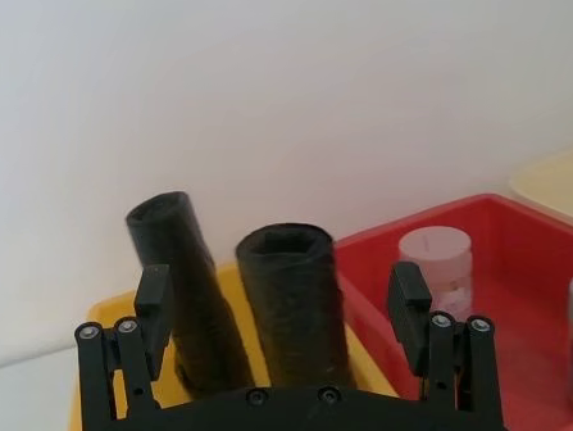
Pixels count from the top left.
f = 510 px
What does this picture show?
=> A black two-fingered gripper faces two dark rolls in a yellow bin, beside a red bin holding a white-lidded container, against a pale wall.
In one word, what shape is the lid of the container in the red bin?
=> Round
Kindly provide the distance between the surface at (83, 196) and the tall black garbage bag roll seen at (290, 313). Measure in cm. Write numbers in words.
=> twenty-six centimetres
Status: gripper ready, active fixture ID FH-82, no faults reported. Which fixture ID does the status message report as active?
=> FH-82
What's the depth of the surface at (82, 87) in this frame in cm? Write numbers in words.
=> thirty-nine centimetres
What's the range from the camera to the surface at (522, 240) in cm? Write numbers in words.
=> forty-six centimetres
